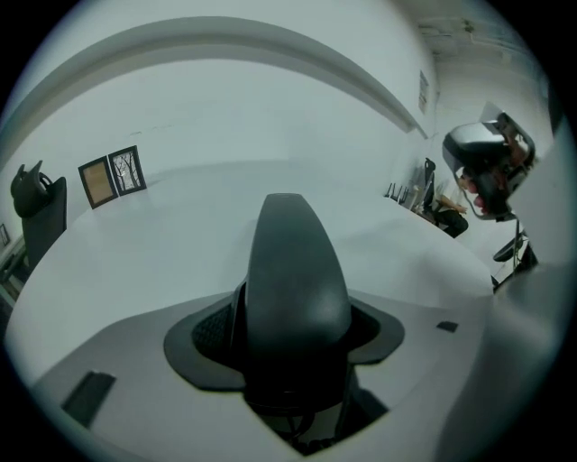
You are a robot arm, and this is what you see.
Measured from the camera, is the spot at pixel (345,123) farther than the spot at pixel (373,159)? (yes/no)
no
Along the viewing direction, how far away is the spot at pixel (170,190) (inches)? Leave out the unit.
11.3
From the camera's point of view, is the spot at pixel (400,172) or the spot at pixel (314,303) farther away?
spot at pixel (400,172)
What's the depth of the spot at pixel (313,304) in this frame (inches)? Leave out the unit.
3.1
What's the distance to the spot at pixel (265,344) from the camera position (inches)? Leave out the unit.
2.6
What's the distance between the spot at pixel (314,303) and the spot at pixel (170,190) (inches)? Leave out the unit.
16.4
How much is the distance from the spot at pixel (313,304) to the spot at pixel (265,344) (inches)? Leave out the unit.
1.5
